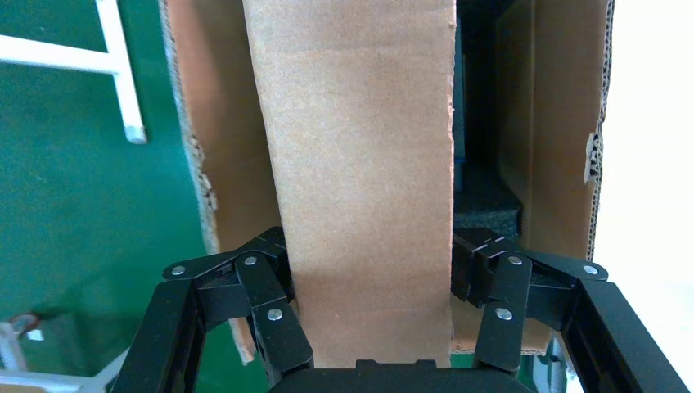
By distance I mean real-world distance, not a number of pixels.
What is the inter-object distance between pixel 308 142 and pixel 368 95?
22 mm

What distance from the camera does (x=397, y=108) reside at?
101 millimetres

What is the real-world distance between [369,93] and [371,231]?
0.042 meters

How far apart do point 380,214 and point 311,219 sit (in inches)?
0.86

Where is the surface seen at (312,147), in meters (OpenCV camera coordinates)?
(-0.011, -0.016, 0.106)

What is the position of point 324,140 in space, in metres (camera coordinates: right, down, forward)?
(-0.007, -0.018, 0.105)

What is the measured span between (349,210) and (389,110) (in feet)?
0.107

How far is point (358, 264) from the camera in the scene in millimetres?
118

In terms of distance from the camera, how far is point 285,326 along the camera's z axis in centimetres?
8.9

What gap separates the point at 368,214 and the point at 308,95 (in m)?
0.040

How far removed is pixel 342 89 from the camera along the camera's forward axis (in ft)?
0.330

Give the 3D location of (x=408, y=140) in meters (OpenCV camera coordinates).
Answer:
(0.018, -0.018, 0.104)

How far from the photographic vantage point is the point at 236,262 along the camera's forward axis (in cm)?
11.9

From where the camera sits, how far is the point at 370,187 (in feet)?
0.358

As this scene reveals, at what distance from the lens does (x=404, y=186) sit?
0.109m

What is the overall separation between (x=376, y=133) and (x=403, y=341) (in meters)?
0.074

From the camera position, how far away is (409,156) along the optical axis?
106mm

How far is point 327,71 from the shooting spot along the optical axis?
9.9 centimetres
